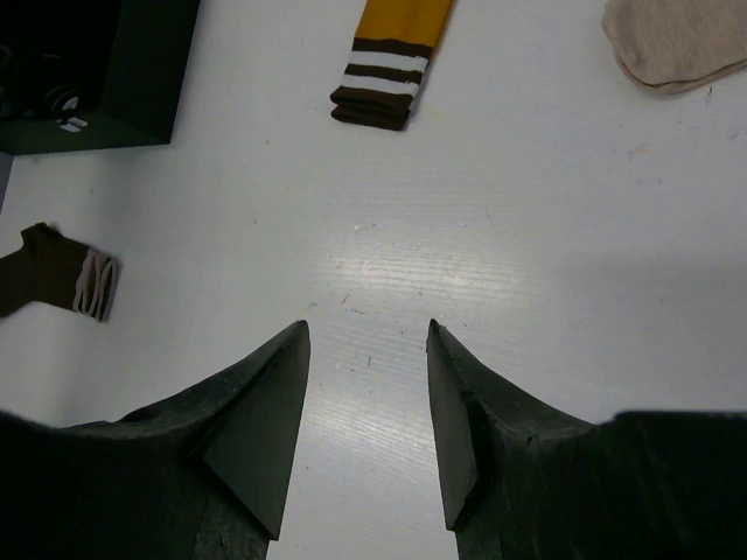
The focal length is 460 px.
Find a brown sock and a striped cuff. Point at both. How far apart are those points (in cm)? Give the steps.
Brown sock: pixel (58, 271), depth ~ 53.9 cm
Striped cuff: pixel (382, 78), depth ~ 36.2 cm
Difference in the image plane ~ 41.2 cm
Depth difference = 53.9 - 36.2 = 17.7 cm
Total distance = sqrt(difference in the image plane**2 + depth difference**2) = sqrt(41.2**2 + 17.7**2) = 44.8 cm
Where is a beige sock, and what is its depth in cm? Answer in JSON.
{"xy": [675, 46], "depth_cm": 26.8}
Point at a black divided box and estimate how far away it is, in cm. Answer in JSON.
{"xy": [91, 69], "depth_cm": 53.3}
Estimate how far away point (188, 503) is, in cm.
6.1
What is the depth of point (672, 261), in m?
0.258
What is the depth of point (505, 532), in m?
0.064
